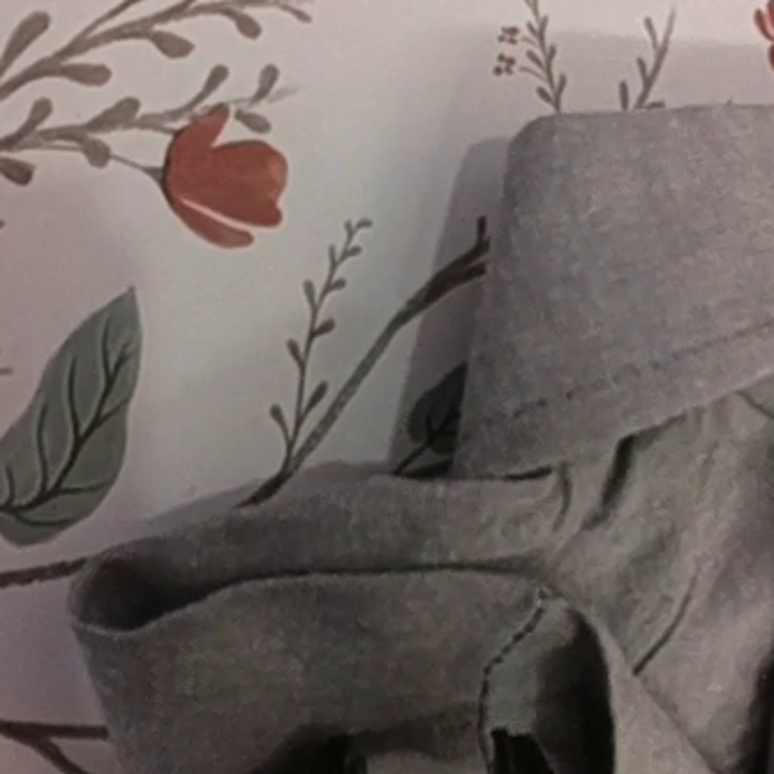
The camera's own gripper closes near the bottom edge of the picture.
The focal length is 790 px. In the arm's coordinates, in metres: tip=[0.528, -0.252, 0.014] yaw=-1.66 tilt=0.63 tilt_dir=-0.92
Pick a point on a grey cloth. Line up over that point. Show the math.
Grey cloth: pixel (708, 555)
Where the gripper would land: (430, 765)
Error right in the picture ≈ 0.048 m
Error up in the picture ≈ 0.022 m
Picture right, in the arm's axes = (cos(yaw), sin(yaw)) = (cos(-1.66), sin(-1.66)) = (-0.089, -0.996)
Picture up, in the arm's axes = (-sin(yaw), cos(yaw)) = (0.996, -0.089)
Move = error right × picture right + error up × picture up = 0.048 × (-0.089, -0.996) + 0.022 × (0.996, -0.089) = (0.018, -0.050) m
New position = tip + move = (0.528, -0.252) + (0.018, -0.050) = (0.546, -0.302) m
Length of the move = √(0.018² + (-0.050)²) = 0.053 m
Lined up to begin with (within 0.02 m)? 0.053 ≥ 0.02, so no
